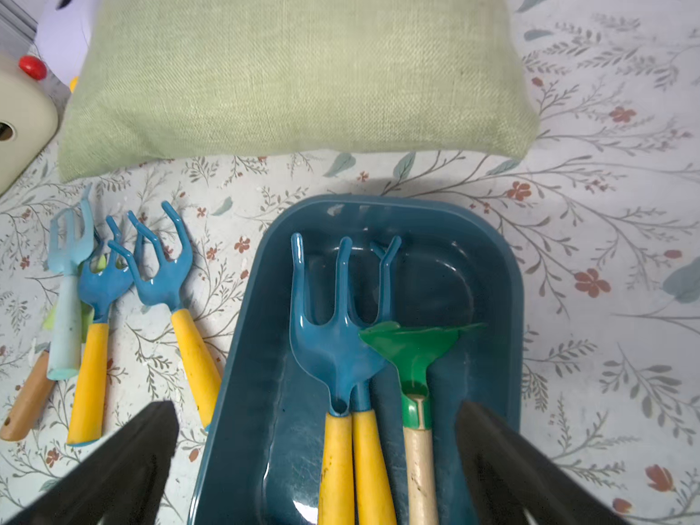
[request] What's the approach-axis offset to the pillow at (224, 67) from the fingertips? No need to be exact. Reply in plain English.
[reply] Something like 187 mm.
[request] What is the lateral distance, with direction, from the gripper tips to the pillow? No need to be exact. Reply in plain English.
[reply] From here, 68 mm to the left.
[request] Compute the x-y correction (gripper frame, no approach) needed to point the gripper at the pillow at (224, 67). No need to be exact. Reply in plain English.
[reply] You'd move 68 mm to the left and 99 mm up.
